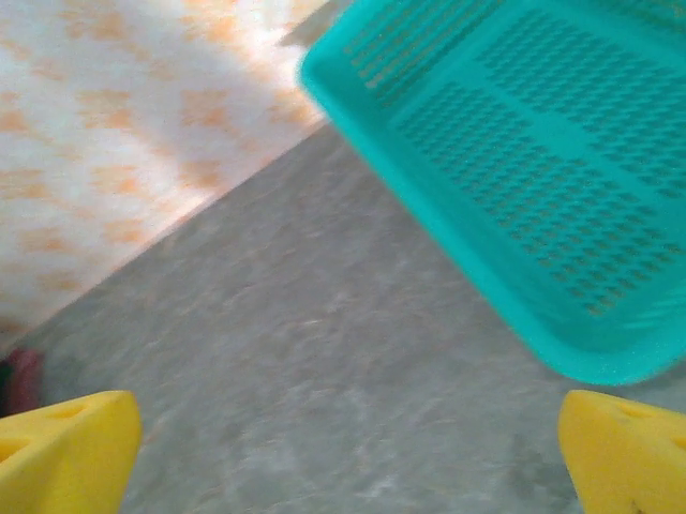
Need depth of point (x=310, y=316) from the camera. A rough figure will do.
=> 0.39 meters
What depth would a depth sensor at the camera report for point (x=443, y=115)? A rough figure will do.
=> 0.40 meters
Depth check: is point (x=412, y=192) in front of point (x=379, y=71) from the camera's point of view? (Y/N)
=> Y
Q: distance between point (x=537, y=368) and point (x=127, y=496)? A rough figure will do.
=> 0.42 meters
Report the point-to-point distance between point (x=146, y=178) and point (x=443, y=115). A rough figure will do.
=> 0.35 meters
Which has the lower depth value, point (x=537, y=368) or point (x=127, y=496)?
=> point (x=537, y=368)
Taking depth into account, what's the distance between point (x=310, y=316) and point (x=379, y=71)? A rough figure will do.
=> 0.24 meters
